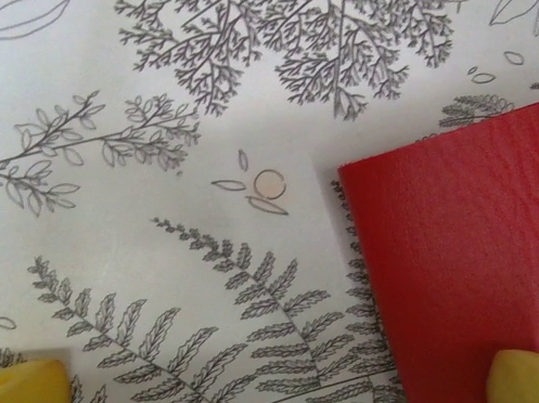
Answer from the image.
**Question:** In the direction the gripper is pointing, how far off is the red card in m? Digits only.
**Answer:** 0.015

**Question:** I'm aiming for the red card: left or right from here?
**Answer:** right

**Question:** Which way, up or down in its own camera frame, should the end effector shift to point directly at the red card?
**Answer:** up

